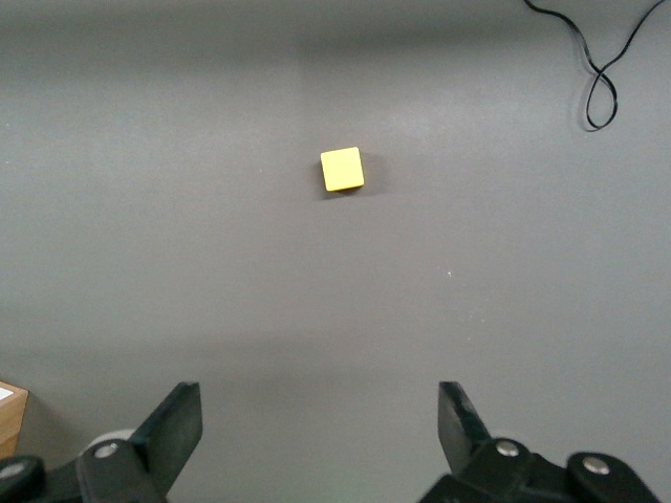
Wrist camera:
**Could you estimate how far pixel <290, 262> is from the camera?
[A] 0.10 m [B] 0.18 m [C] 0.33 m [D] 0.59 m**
D

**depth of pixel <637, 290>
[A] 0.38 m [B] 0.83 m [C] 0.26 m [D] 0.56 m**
D

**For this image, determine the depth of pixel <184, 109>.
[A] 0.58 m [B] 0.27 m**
A

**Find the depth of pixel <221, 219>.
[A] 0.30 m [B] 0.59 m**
B

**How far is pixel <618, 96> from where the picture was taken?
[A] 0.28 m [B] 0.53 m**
B

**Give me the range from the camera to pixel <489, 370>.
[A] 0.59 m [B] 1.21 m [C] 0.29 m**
A

